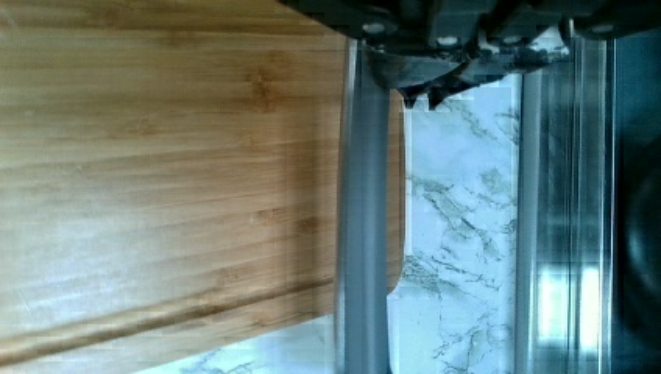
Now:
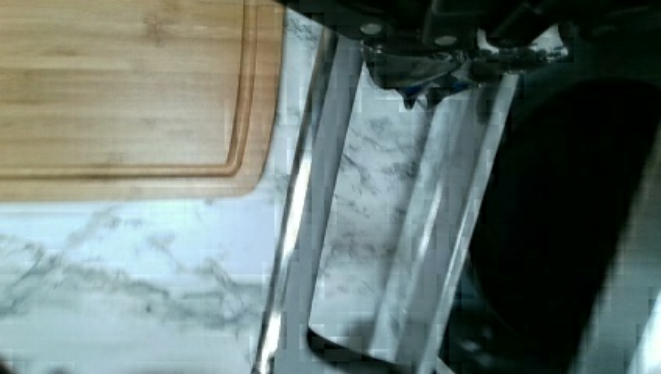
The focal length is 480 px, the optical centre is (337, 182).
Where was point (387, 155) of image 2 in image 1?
[503, 212]
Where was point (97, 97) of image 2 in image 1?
[191, 192]
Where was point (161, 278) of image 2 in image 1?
out of view
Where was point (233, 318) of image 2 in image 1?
out of view
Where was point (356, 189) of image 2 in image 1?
[481, 259]
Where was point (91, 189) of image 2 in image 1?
[192, 334]
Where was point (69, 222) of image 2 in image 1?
out of view
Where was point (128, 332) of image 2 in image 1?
out of view
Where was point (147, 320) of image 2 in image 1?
out of view
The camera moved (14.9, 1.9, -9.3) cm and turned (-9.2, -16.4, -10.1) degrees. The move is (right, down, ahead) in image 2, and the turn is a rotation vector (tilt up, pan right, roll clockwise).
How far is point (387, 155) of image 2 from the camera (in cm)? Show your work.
Match in image 1: (503, 212)
Lens distortion: small
Corrected for the turn = (503, 212) rotated by (9.2, 16.4, 10.1) degrees = (675, 180)
Parallax in x = 675 - 387 = 288 px
Pixels from centre = 675 - 337 = 338 px
Depth = (focal length × move right - pixels from centre × move ahead) / parallax = (480 × 14.9 - 338 × (-9.3)) / 288 = (7152 - (-3143.4)) / 288 = 10295.4 / 288 = 35.7 cm
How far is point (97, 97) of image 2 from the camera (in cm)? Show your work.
Match in image 1: (191, 192)
Lens distortion: small
Corrected for the turn = (191, 192) rotated by (9.2, 16.4, 10.1) degrees = (339, 102)
Parallax in x = 339 - 97 = 242 px
Pixels from centre = 339 - 337 = 2 px
Depth = (focal length × move right - pixels from centre × move ahead) / parallax = (480 × 14.9 - 2 × (-9.3)) / 242 = (7152 - (-18.6)) / 242 = 7170.6 / 242 = 29.6 cm
